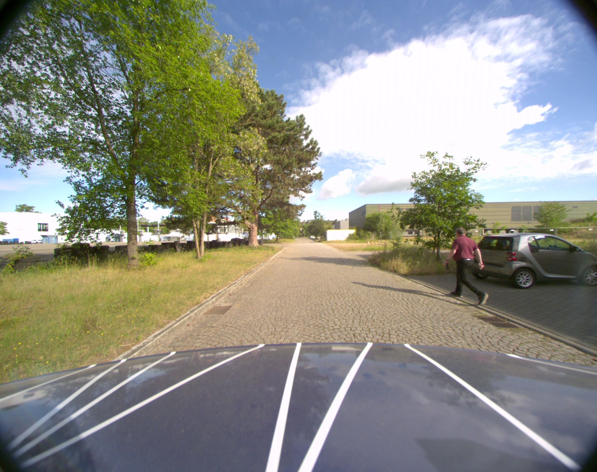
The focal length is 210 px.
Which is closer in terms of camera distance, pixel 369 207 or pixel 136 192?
pixel 136 192

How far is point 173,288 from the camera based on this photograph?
5991mm

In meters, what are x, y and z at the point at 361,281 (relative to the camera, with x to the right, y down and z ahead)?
(2.28, 1.58, 7.70)

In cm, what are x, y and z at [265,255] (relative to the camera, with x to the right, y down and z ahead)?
(-255, 130, 1550)

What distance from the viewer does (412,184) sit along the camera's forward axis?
35.0ft

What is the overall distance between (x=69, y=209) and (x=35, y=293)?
247 inches

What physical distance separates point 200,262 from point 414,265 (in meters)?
10.1

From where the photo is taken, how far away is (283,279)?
27.2 ft

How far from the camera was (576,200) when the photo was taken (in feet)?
194

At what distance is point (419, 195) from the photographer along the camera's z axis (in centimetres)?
1056

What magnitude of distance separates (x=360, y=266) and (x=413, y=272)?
119 inches

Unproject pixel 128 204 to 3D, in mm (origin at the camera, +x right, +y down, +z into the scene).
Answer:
(-6015, -1203, 7387)

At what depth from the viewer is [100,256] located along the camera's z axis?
1055 centimetres

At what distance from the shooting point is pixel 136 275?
726 centimetres

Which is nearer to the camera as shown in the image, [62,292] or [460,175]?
[62,292]

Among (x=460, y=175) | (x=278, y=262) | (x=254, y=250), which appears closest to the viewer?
(x=460, y=175)

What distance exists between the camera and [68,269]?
7484mm

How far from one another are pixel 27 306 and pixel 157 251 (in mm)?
10690

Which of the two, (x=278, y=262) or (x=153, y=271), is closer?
(x=153, y=271)

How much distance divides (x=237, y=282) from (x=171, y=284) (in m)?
2.02

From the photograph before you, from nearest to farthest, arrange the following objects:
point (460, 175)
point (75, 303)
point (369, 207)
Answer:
point (75, 303) < point (460, 175) < point (369, 207)

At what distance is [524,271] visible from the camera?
579 cm

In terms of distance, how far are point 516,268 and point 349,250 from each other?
1638 cm
